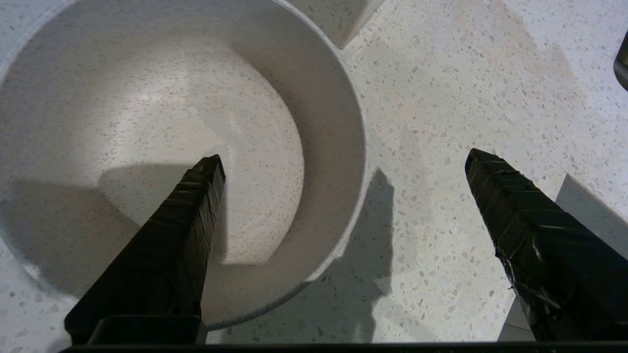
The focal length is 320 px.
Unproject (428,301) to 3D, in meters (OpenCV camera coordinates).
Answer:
(0.064, 0.068, 0.178)

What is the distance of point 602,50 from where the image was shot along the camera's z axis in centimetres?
27.3

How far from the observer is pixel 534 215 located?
0.086 m

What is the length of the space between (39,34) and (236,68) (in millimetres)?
79

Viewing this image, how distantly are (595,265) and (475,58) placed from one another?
0.675 ft

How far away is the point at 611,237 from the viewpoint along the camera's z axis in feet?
0.776

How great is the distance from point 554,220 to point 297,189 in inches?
4.53

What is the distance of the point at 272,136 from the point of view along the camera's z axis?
0.573ft

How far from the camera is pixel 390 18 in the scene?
0.221 m

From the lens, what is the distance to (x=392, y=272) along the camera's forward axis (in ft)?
0.582

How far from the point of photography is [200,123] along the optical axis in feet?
0.544

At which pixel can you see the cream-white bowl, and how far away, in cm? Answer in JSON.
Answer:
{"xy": [314, 123], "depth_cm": 16.2}

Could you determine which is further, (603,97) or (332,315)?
(603,97)

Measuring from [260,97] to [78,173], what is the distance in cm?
9.2

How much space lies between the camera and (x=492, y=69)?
23.6 centimetres

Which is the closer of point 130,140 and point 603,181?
point 130,140

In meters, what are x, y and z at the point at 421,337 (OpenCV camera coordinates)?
(0.058, 0.085, 0.171)

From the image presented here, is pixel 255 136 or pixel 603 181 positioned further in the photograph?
pixel 603 181
